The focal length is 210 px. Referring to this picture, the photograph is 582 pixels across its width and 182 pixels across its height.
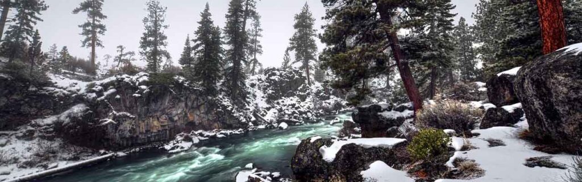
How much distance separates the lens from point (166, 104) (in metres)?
21.3

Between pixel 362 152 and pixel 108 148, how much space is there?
2018 centimetres

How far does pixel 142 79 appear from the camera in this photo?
68.7 ft

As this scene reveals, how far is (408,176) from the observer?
16.4 feet

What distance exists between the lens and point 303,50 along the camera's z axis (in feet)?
129

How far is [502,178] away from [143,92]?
2421cm

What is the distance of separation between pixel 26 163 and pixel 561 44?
26.3 m

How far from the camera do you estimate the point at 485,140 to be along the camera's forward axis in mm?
5742

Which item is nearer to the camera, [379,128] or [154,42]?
[379,128]

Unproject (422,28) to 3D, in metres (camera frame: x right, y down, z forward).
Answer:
(6.49, -3.10, 10.53)

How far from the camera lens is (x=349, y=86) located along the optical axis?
10891mm

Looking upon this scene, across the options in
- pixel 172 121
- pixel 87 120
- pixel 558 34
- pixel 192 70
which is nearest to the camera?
pixel 558 34

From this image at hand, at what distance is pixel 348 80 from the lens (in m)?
10.8

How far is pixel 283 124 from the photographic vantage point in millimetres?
26078

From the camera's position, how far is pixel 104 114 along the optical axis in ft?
59.1

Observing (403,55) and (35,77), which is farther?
(35,77)

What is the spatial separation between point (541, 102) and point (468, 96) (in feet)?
42.6

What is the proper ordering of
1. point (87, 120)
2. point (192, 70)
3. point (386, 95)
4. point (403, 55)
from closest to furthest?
point (403, 55)
point (87, 120)
point (192, 70)
point (386, 95)

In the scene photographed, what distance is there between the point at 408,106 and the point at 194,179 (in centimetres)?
1318

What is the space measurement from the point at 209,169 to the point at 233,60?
1762 centimetres

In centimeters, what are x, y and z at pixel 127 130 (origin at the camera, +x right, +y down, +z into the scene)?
(-1401, 336, 1823)

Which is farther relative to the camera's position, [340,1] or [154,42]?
[154,42]

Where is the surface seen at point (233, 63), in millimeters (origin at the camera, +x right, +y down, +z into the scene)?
(-7647, -3652, 28469)
